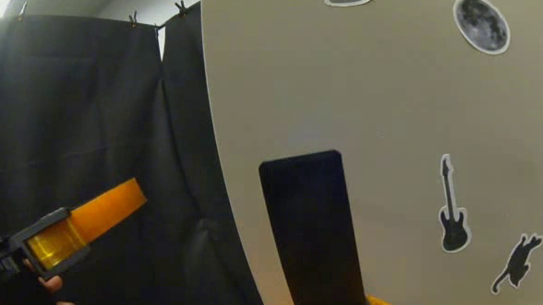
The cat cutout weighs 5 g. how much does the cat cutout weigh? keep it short 5 g
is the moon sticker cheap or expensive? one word Unknown
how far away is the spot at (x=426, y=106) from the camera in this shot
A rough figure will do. Roughly 130 mm.
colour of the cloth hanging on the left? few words black
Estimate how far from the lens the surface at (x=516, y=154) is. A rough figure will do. Roughly 119 mm.
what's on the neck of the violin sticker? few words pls no violin, it's an electric guitar
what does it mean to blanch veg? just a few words boil briefly, then chill in ice water
